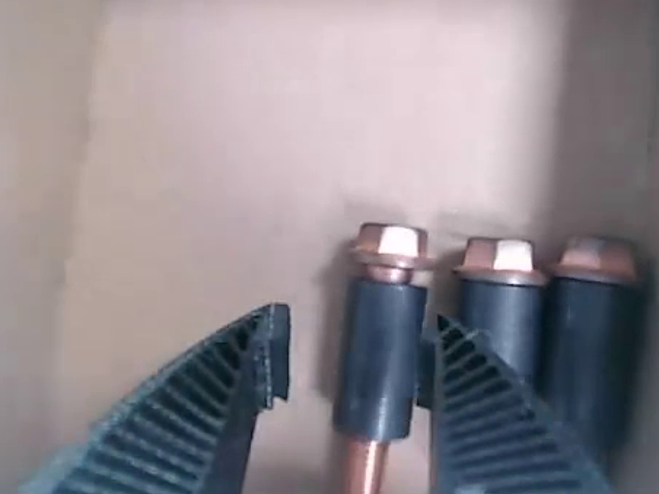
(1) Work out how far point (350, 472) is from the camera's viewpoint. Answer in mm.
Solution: 153 millimeters
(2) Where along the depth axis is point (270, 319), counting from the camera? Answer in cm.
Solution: 13.3 centimeters
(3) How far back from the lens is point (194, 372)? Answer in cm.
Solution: 11.6 centimeters
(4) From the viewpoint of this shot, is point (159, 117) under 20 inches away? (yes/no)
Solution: yes
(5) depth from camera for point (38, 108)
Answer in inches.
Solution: 6.3 inches
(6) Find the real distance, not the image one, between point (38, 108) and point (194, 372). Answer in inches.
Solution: 3.4 inches
